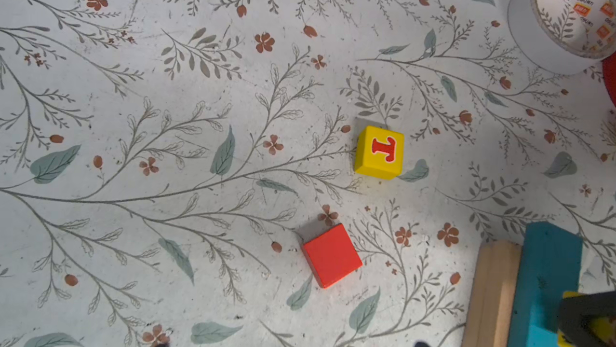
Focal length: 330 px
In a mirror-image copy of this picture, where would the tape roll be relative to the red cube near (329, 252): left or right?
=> left
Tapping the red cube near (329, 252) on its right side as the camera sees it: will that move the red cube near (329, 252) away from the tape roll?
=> yes
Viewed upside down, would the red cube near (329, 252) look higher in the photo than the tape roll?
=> yes
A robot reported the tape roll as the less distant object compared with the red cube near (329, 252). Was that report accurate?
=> no
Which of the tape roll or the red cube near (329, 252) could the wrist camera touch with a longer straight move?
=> the tape roll
